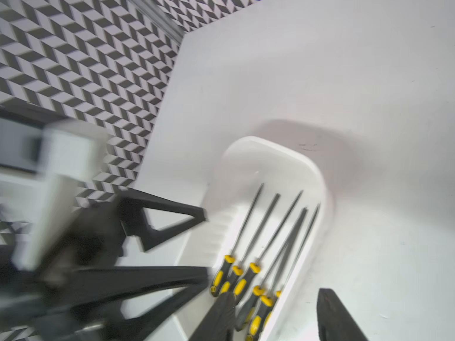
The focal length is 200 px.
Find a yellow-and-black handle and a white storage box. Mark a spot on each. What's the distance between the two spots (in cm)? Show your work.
Yellow-and-black handle: pixel (228, 259), depth ≈ 28.9 cm
White storage box: pixel (255, 161), depth ≈ 29.9 cm
Offset across the image ≈ 14.1 cm
Depth offset = 29.9 − 28.9 = 1.0 cm
Total distance = √(offset across the image² + depth offset²) = √(14.1² + 1.0²) = 14.1 cm
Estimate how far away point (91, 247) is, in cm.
14.0
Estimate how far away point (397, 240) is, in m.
0.193
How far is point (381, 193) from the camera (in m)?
0.210
